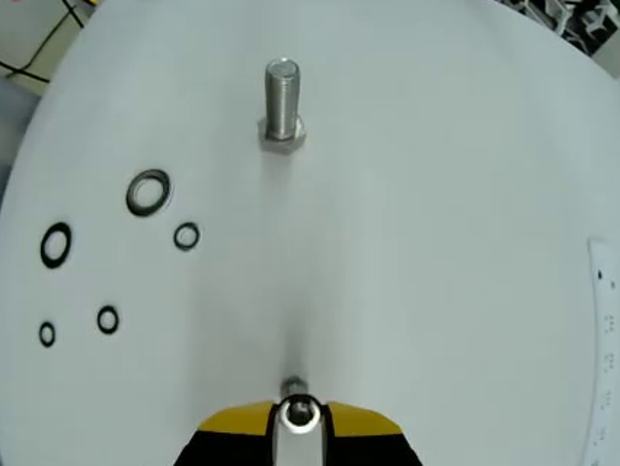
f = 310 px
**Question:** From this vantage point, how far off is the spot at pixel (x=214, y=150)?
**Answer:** It's roughly 7.9 in from the lens.

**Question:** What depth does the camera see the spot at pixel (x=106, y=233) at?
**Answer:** Around 6.9 in.

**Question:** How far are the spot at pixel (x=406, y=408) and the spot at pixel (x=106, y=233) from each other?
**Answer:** About 8.9 in.

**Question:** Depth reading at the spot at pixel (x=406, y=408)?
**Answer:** About 6.4 in from the camera.

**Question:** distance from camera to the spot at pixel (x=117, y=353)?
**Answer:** Estimated at 6.1 in.

